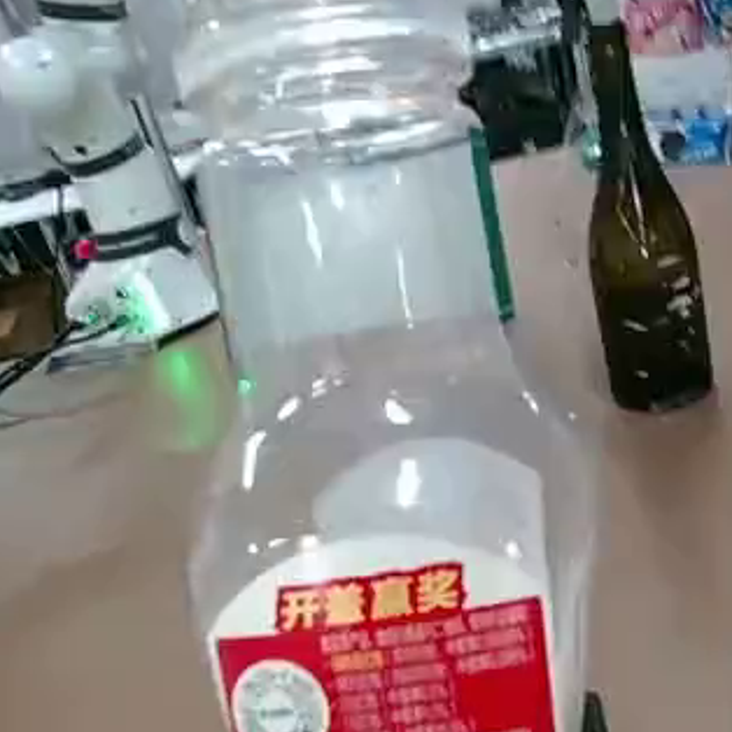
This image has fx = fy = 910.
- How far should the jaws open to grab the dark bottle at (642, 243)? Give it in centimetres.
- 7.1 centimetres.
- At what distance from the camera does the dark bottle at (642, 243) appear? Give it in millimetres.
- 678 millimetres.
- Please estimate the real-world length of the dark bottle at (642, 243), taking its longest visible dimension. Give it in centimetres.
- 28.9 centimetres.
